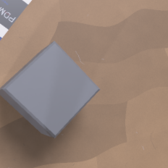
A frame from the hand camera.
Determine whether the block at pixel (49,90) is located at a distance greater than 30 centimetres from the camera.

no

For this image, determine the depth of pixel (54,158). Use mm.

211 millimetres

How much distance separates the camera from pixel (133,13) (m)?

0.234 metres

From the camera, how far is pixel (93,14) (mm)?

224 millimetres

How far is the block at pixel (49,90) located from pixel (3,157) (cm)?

5.5 centimetres

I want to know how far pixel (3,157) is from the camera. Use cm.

20.2 centimetres

